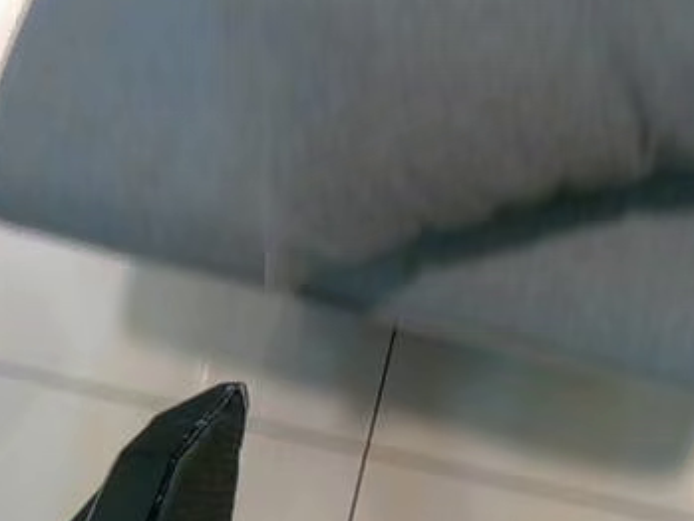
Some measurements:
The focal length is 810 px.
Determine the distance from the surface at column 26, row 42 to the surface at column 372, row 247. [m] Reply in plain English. Between the surface at column 26, row 42 and the surface at column 372, row 247, the distance is 0.33 m.
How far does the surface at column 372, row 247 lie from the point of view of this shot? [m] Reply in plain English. The camera sees the surface at column 372, row 247 at a depth of 0.35 m.
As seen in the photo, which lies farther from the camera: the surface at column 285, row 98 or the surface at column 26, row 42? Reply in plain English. Comparing the surface at column 285, row 98 with the surface at column 26, row 42, the object at greater depth is the surface at column 26, row 42.
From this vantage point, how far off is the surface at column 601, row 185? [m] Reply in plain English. The camera is separated from the surface at column 601, row 185 by 0.34 m.
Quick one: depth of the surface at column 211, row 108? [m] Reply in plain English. The distance between the lens and the surface at column 211, row 108 is 0.47 m.
